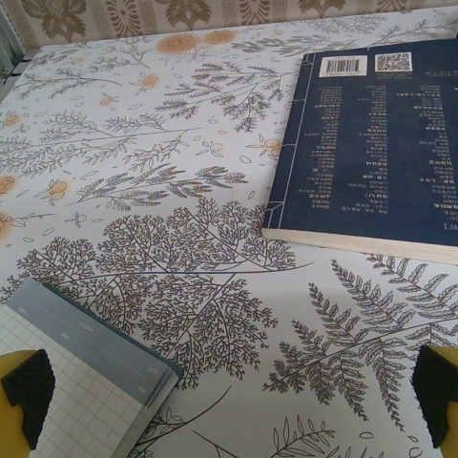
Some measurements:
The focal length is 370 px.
Prompt: Which direction, right or left as seen by the camera, moves the dark blue book located at 394,134 horizontally farther from the gridded notepad located at 80,383?
Response: Right

Prompt: If the frame were rotated by one half-turn, where would the dark blue book located at 394,134 sit relative to the gridded notepad located at 80,383, right or left?
Response: Left

Prompt: After rotating the image 180 degrees, would the gridded notepad located at 80,383 be shown lower than the dark blue book located at 394,134?
Response: No

